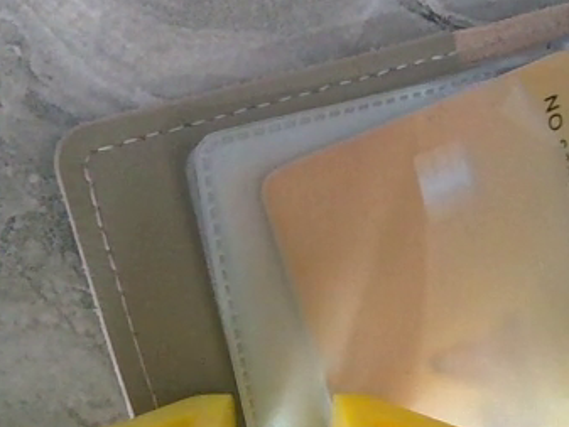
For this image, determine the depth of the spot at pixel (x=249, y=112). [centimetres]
About 9.3 cm
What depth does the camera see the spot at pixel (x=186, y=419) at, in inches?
About 3.2 in
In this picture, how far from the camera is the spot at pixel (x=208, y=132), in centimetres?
About 9.0 cm
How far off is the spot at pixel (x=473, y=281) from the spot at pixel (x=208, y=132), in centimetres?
About 4.5 cm
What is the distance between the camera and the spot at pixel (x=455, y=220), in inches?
About 3.8 in
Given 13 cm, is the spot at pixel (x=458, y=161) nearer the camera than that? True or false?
True
